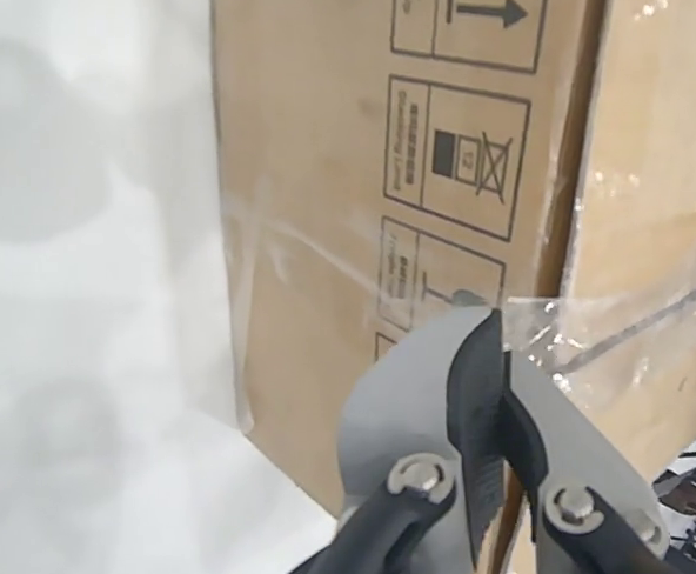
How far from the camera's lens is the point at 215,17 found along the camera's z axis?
0.755 feet

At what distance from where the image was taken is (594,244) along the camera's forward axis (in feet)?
0.44

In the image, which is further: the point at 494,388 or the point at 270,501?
the point at 270,501

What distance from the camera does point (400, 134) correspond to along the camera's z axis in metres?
0.16

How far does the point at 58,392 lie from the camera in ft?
0.81

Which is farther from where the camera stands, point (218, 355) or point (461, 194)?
point (218, 355)

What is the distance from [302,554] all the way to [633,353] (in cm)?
26.8

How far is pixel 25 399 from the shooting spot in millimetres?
240

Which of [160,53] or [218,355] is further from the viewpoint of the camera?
[218,355]

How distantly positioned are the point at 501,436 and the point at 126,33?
0.19m

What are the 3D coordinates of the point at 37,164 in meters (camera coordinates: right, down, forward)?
(-0.102, -0.040, 0.220)

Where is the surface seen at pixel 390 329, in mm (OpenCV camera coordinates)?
(13, 13, 181)

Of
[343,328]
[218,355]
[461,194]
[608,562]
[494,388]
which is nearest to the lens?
[608,562]

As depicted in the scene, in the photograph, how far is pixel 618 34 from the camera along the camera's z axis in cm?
11.2

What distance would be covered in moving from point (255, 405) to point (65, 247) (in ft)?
0.33

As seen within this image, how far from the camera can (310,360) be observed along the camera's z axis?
0.23 metres

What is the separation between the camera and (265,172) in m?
0.22

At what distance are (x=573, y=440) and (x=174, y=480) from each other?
0.779ft

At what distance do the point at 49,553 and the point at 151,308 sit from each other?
115 mm

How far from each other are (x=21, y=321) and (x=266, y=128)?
0.11m

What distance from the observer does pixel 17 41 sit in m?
0.21

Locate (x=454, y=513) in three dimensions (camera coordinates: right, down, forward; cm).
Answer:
(1.6, 3.5, 8.4)

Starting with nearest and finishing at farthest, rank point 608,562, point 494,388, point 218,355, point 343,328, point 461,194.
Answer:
1. point 608,562
2. point 494,388
3. point 461,194
4. point 343,328
5. point 218,355
